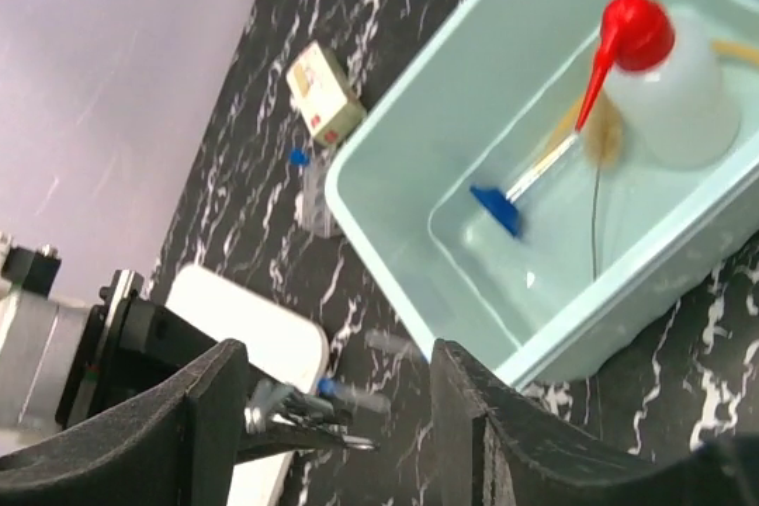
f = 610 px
> Suppose the small blue cap near [495, 205] stays put and the red-nozzled wash bottle near [685, 99] gets nudged toward it. Seen from the camera, does the red-nozzled wash bottle near [685, 99] slide right or left?
left
> Seen from behind a backlit sign showing this photo, does the small blue cap near [495, 205] appear to the right or left of the red-nozzled wash bottle near [685, 99]?
right
